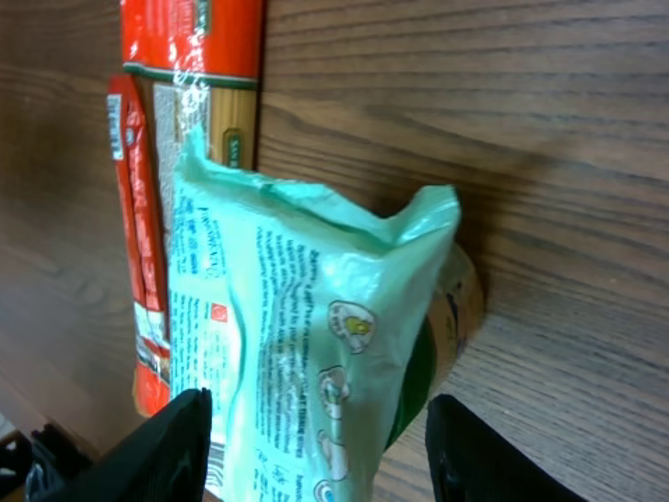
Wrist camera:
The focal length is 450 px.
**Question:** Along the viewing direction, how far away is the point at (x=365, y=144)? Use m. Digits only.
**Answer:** 0.203

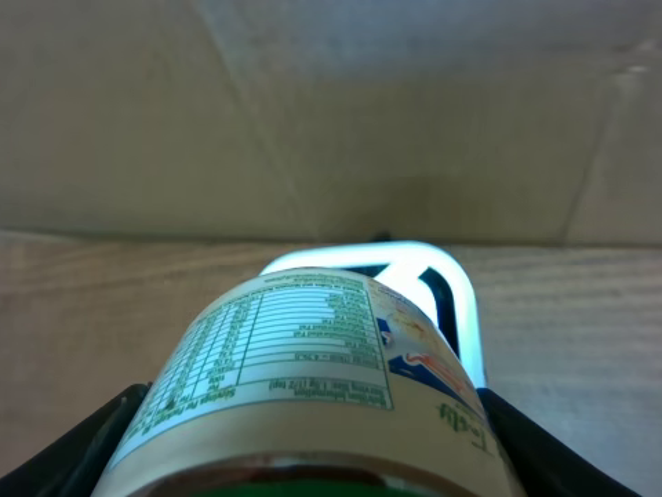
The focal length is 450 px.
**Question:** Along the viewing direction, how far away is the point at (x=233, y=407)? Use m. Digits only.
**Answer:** 0.062

